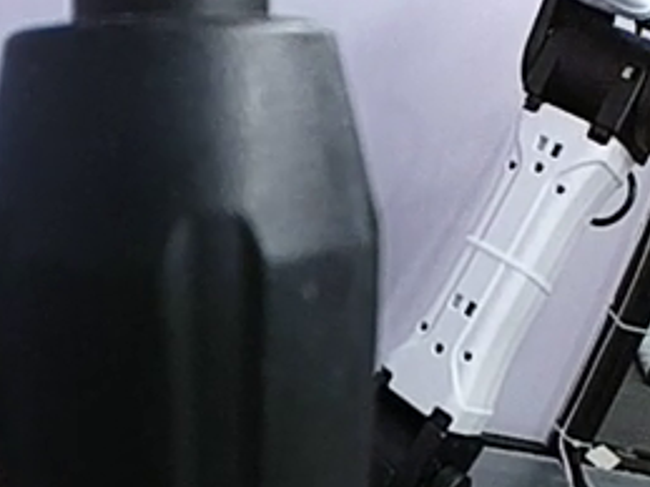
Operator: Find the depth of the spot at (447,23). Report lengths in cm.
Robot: around 65.7 cm
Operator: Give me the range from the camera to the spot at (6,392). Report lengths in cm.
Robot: around 4.6 cm
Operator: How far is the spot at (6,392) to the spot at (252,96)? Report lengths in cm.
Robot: around 2.1 cm
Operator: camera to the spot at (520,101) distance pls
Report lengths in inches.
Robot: around 27.1 in
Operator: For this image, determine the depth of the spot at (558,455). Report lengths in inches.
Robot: around 31.8 in
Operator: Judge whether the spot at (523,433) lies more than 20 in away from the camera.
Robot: yes
